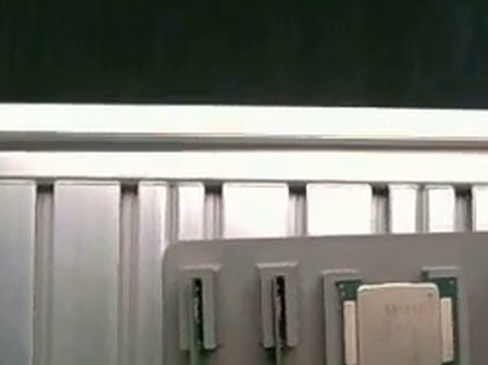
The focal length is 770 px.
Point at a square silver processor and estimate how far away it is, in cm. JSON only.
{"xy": [399, 326], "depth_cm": 34.4}
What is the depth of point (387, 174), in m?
0.368
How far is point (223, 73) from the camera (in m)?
1.195
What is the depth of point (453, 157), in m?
0.370
